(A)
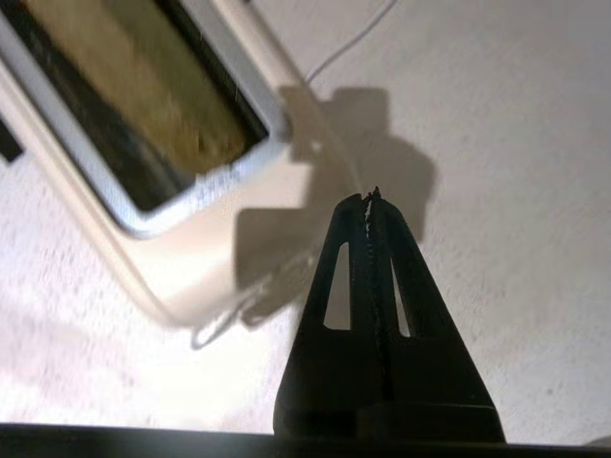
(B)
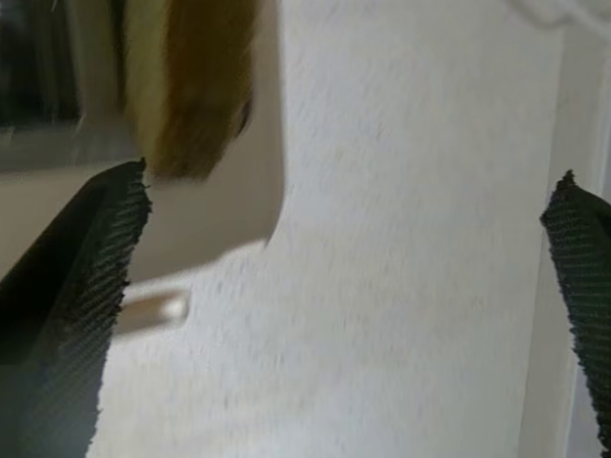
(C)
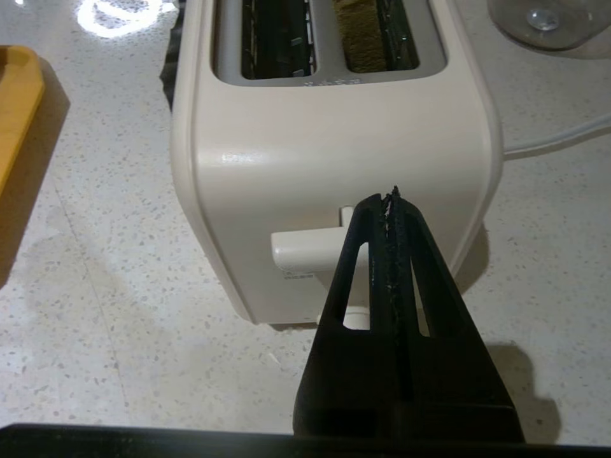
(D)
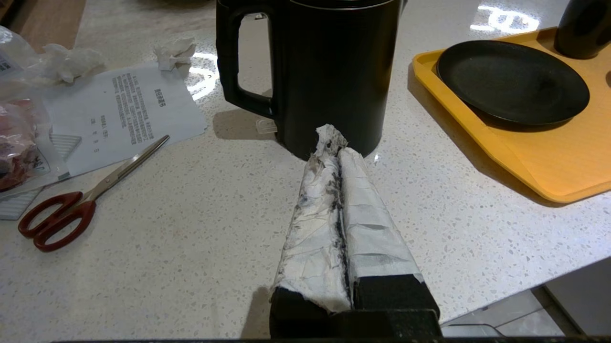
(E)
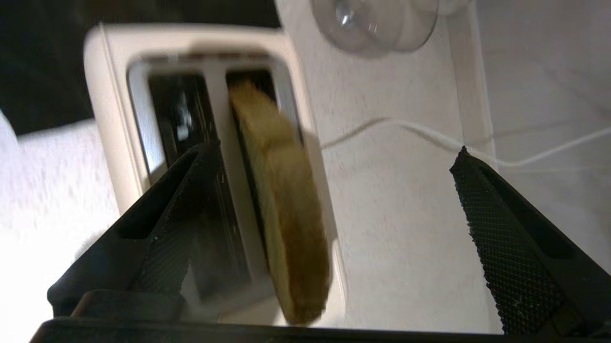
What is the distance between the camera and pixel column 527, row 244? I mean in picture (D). Somewhere near 30.7 cm.
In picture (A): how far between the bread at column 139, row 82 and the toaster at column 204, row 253 approx 8.5 cm
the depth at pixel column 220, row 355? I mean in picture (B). 42.3 cm from the camera.
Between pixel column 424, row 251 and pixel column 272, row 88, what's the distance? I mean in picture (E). It's about 43.8 cm.
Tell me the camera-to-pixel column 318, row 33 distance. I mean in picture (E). Estimated at 43.1 cm.
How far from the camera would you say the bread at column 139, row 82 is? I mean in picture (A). I'd estimate 19.1 cm.
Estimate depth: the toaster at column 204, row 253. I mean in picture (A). Estimated at 19.3 cm.
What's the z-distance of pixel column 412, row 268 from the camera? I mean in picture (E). I'd estimate 48.2 cm.
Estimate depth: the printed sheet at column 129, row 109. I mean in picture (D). It's about 44.2 cm away.
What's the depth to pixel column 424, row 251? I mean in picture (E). About 49.8 cm from the camera.
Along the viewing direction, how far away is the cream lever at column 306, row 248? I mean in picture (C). 14.5 cm from the camera.
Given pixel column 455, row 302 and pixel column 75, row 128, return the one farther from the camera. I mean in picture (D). Pixel column 75, row 128, by depth.
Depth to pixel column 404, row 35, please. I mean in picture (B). Looks like 46.4 cm.
